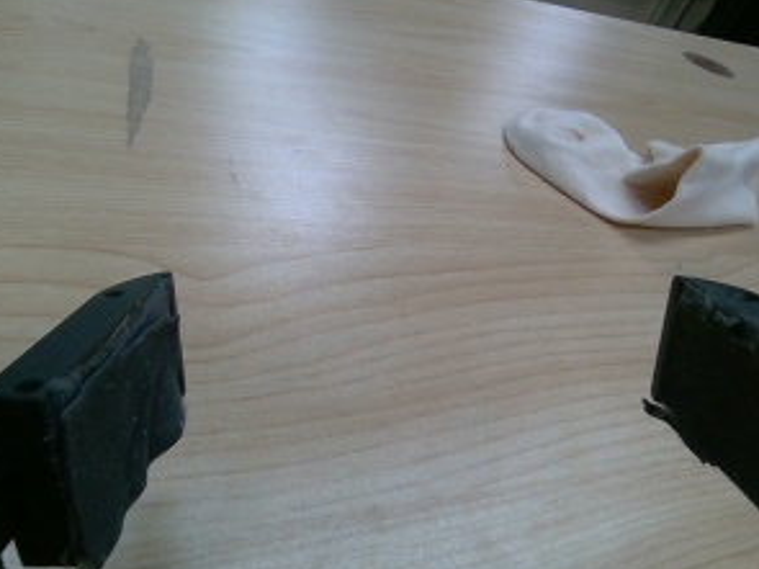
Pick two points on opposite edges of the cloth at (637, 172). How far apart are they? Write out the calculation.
Physical size ≈ 12.3 cm
Edge pixels: (517, 154), (756, 191)
Size in the image = √((756 − 517)² + (191 − 154)²) = 242 px
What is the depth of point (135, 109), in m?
0.210
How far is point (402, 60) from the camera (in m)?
0.313
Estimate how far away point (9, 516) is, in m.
0.062
